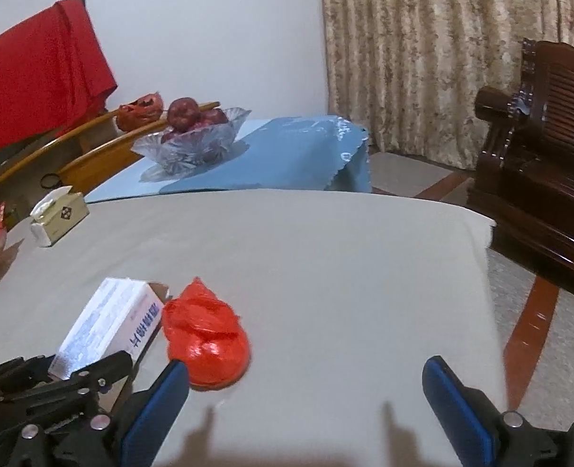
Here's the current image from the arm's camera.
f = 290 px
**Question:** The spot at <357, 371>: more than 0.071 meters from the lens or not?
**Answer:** yes

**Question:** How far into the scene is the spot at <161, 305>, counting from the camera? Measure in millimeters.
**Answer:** approx. 214 millimeters

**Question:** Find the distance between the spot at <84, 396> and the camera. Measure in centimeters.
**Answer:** approx. 10.0 centimeters

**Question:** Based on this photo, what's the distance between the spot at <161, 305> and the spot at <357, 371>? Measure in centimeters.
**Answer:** approx. 15.7 centimeters

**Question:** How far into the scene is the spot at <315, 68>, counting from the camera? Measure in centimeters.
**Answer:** approx. 211.6 centimeters

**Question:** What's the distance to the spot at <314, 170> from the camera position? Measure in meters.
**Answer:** approx. 0.594 meters

